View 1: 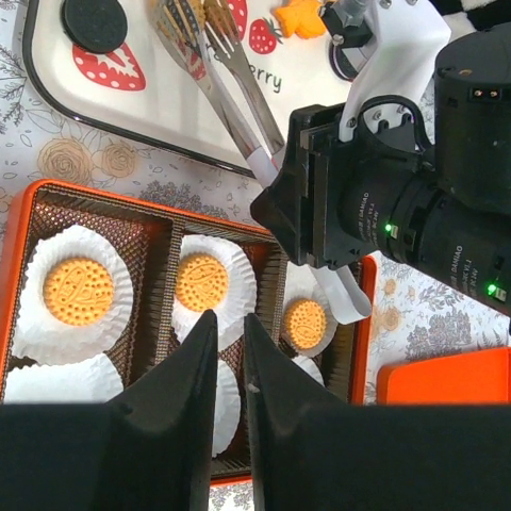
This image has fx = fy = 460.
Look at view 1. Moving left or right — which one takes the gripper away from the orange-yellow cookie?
right
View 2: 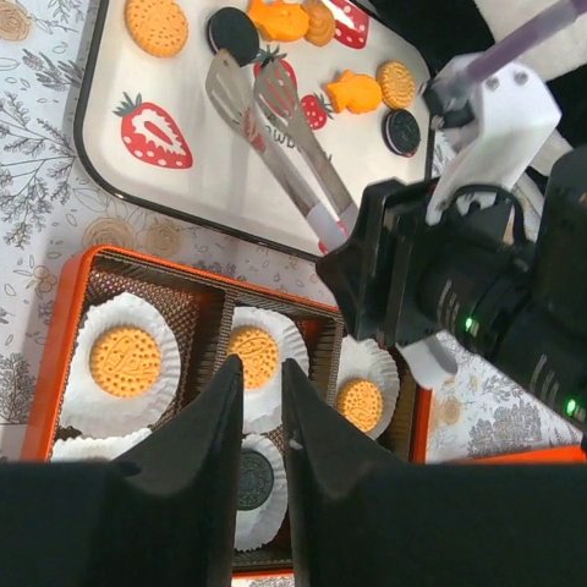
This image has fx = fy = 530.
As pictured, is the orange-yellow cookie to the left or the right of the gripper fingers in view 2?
left
